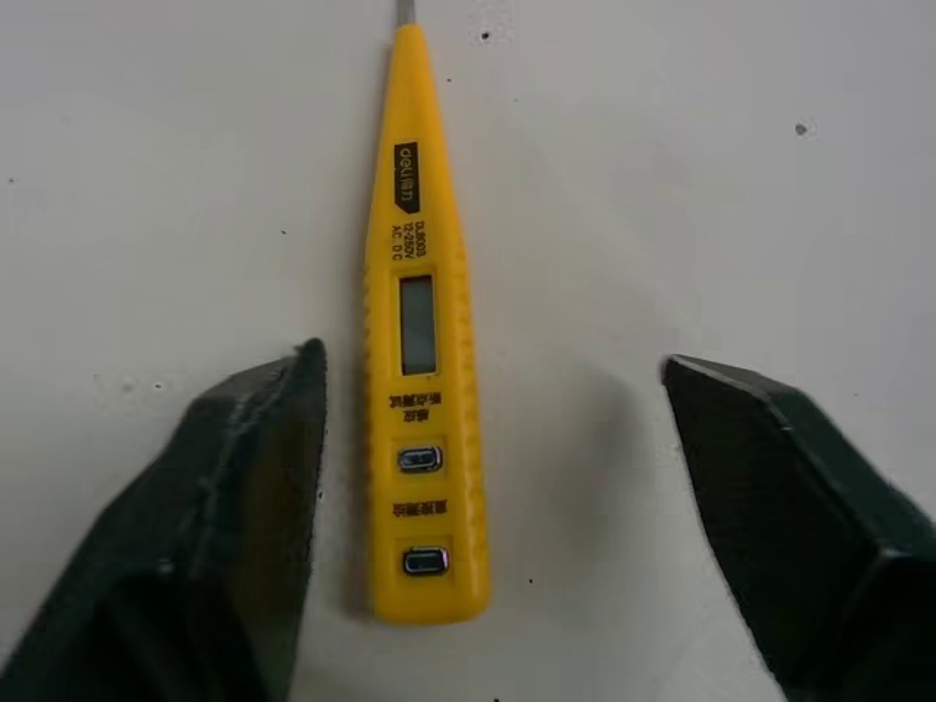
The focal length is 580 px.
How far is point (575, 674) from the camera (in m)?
0.089
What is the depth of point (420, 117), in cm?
10.5
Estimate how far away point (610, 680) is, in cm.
8.8
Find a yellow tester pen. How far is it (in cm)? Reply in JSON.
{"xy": [421, 439], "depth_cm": 8.9}
